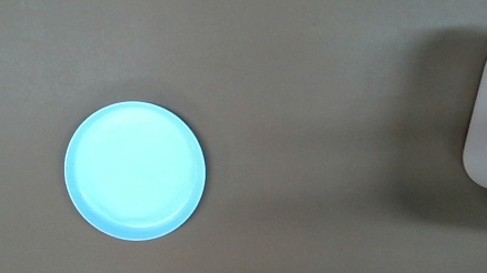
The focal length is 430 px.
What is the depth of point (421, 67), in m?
0.548
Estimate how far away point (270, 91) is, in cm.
56.0
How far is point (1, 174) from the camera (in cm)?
59.4
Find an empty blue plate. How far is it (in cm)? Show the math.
Pixel: (133, 169)
Edges: (63, 170), (206, 170)
Span in the image = 206 - 63 = 143 px
Actual span: about 18.9 cm
Distance from the camera = focal length * actual span / span in the image = 430 * 18.9 / 143 = 56.8 cm
